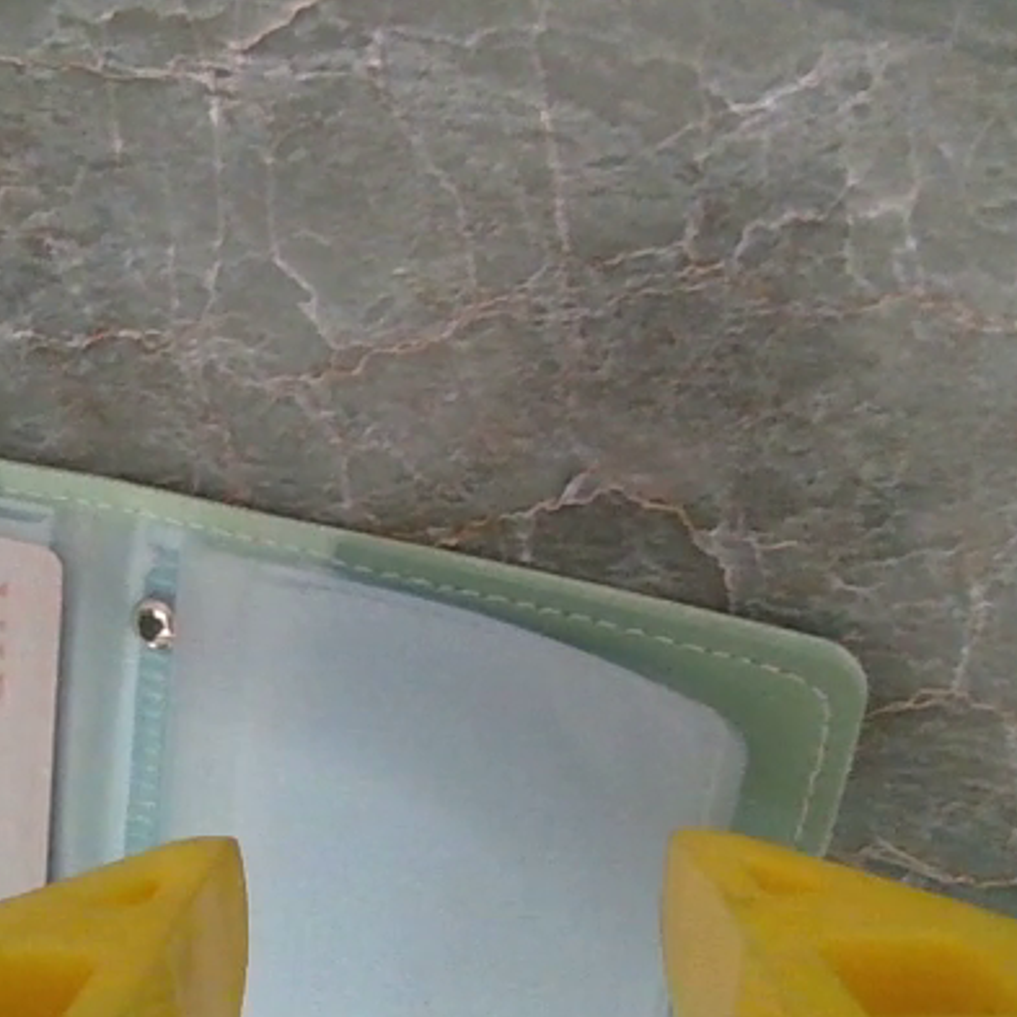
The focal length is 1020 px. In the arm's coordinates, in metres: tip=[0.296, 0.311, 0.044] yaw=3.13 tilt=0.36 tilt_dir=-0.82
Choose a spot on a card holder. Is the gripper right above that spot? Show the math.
Card holder: pixel (777, 710)
Going straight down, the gripper lands at: (505, 757)
Offset right in the picture ≈ 0.030 m
Offset up in the picture ≈ 0.008 m
Picture right, in the arm's axes = (cos(yaw), sin(yaw)) = (cos(3.13), sin(3.13)) = (-1.000, 0.012)
Picture up, in the arm's axes = (-sin(yaw), cos(yaw)) = (-0.012, -1.000)
Move = offset right · picture right + offset up · picture up = 0.030 · (-1.000, 0.012) + 0.008 · (-0.012, -1.000) = (-0.030, -0.008) m
New position = tip + move = (0.296, 0.311) + (-0.030, -0.008) = (0.266, 0.303) m
Distance to move = √((-0.030)² + (-0.008)²) = 0.031 m
Lined up (within 0.02 m)? 0.031 ≥ 0.02, so no
